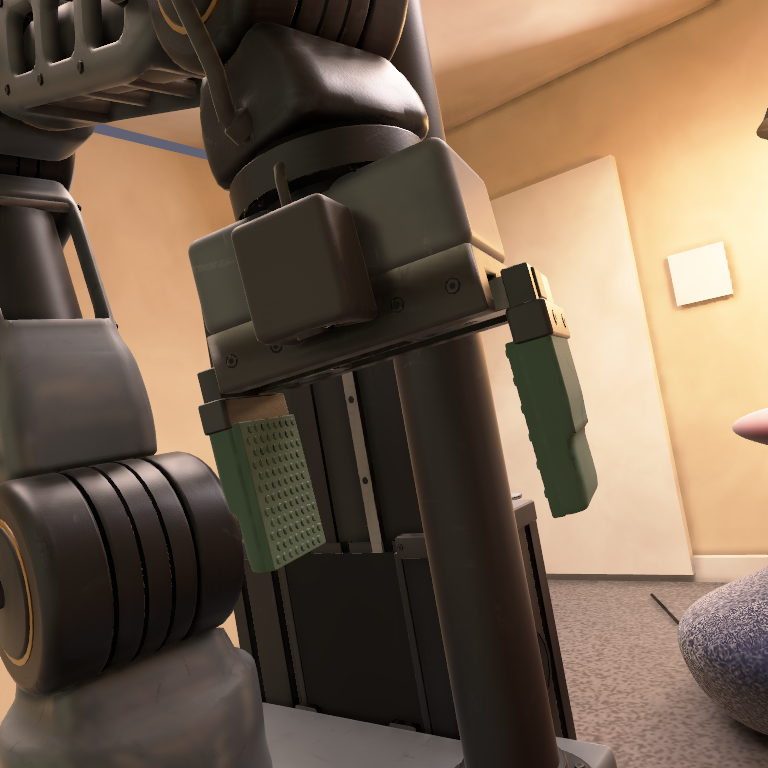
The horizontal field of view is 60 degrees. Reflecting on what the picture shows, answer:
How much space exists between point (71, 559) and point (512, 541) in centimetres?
22.2

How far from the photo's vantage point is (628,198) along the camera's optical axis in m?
3.40

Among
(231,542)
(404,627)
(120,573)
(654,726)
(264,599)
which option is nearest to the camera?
(120,573)

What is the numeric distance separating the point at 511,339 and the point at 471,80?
1.38 metres

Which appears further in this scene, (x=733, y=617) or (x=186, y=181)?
(x=186, y=181)

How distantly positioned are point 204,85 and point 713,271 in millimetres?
3369

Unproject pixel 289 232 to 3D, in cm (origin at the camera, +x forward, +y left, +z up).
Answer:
(18.5, 2.6, 4.2)

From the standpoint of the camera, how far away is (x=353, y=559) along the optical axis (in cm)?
49.7

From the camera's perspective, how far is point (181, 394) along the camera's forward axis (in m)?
3.44

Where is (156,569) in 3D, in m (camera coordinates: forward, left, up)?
(0.343, 0.117, -0.096)

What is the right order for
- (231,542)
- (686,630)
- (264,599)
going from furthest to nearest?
1. (686,630)
2. (264,599)
3. (231,542)

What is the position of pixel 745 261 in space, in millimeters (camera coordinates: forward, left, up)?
(3096, -1683, 570)

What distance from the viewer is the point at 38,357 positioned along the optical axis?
383mm

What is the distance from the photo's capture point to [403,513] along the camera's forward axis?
1.550 ft

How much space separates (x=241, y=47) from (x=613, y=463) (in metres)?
3.49

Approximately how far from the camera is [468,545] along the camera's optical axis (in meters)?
0.35

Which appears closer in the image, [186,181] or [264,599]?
[264,599]

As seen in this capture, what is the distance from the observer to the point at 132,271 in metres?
3.33

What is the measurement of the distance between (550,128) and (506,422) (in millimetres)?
1634

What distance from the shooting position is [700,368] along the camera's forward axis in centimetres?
324.6

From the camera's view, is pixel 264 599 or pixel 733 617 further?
pixel 733 617

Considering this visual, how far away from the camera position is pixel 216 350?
0.22 m

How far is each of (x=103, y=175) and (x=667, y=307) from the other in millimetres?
2880
